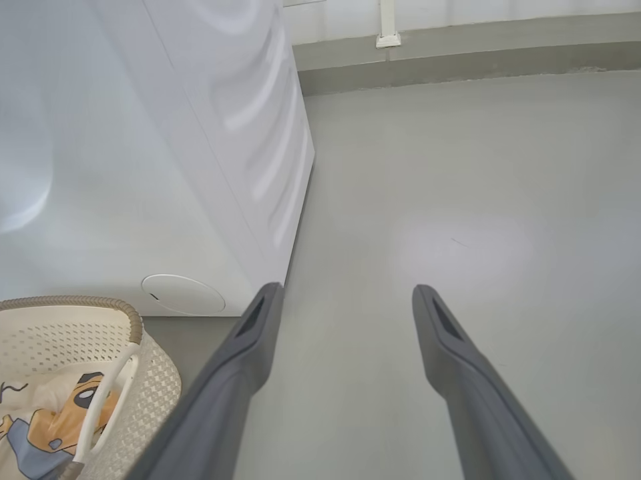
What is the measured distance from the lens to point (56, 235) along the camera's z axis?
0.359 meters

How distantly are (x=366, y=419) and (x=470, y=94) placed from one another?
0.757m

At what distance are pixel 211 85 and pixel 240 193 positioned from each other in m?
0.110

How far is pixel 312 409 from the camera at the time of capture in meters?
0.381

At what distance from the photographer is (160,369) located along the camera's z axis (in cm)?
37.6

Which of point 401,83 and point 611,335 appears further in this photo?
point 401,83

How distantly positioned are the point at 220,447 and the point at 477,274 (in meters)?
0.463

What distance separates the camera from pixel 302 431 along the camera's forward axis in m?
0.369

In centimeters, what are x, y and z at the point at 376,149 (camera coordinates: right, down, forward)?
(11.9, -19.6, 69.9)

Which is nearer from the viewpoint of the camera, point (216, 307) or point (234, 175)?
point (234, 175)

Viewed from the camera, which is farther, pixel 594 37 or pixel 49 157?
pixel 594 37

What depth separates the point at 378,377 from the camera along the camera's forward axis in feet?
1.279

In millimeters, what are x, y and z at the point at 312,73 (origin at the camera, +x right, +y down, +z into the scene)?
(-20, -441, 863)

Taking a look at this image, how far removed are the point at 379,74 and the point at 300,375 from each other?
75.7 centimetres

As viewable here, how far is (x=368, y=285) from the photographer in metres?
0.478

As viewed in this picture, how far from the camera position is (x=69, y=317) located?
0.415 m

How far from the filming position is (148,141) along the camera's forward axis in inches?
9.86

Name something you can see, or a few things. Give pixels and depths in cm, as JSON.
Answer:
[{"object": "basket", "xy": [137, 347], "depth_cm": 33.1}]
